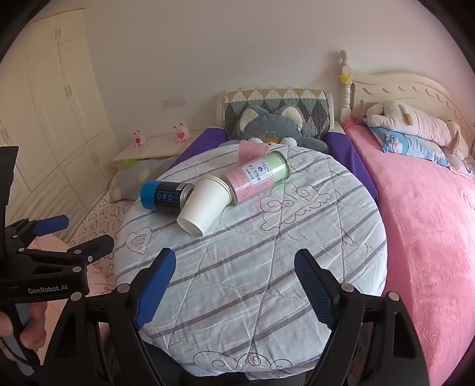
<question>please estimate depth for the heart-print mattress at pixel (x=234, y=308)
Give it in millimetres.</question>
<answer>Depth: 213 millimetres.</answer>
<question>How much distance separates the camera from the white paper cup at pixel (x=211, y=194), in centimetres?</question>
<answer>Looks like 31.2 centimetres.</answer>
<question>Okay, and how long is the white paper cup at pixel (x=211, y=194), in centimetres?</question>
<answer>10.8 centimetres.</answer>
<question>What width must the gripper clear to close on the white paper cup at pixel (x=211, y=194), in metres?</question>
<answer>Close to 0.060 metres.</answer>
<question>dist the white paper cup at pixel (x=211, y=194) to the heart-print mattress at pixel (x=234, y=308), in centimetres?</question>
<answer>It's about 18.6 centimetres.</answer>
